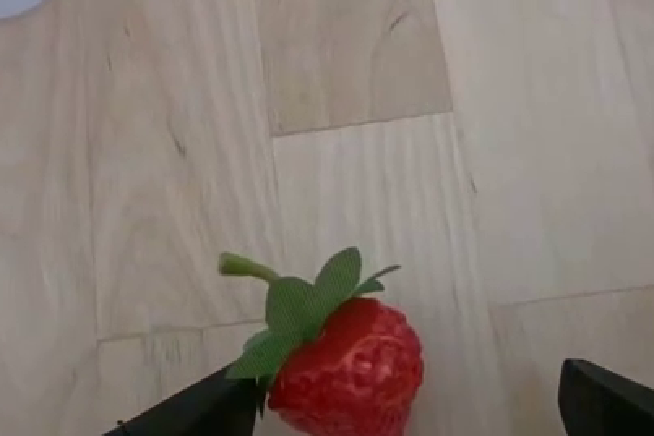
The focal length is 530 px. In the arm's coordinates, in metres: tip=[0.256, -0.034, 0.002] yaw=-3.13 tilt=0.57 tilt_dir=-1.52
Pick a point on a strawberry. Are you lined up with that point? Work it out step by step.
Strawberry: at (346, 375)
Spot straight below the gripper: (406, 381)
Gap right in the picture: about -0.012 m
Gap up in the picture: about 0.000 m
Picture right, in the arm's axes = (cos(yaw), sin(yaw)) = (cos(-3.13), sin(-3.13)) = (-1.000, -0.012)
Picture up, in the arm's axes = (-sin(yaw), cos(yaw)) = (0.012, -1.000)
Move = gap right * picture right + gap up * picture up = -0.012 * (-1.000, -0.012) + 0.000 * (0.012, -1.000) = (0.012, 0.000) m
Target = tip + move = (0.256, -0.034) + (0.012, 0.000) = (0.268, -0.034) m
Distance to move = sqrt(0.012^2 + 0.000^2) = 0.012 m
Lined up (within 0.02 m)? 0.012 < 0.02, so yes
